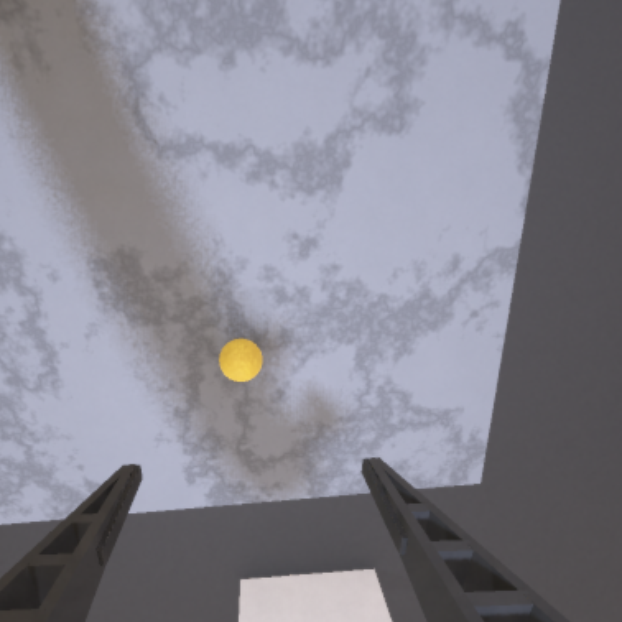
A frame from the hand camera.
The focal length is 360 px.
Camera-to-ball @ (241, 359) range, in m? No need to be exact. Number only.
0.32
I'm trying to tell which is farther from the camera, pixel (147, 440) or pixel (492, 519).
pixel (492, 519)
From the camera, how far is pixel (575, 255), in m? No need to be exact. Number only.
1.33
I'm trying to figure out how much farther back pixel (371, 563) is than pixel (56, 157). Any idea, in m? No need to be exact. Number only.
1.25
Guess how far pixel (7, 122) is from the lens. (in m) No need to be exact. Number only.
0.29
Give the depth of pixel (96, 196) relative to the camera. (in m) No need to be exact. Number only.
0.31
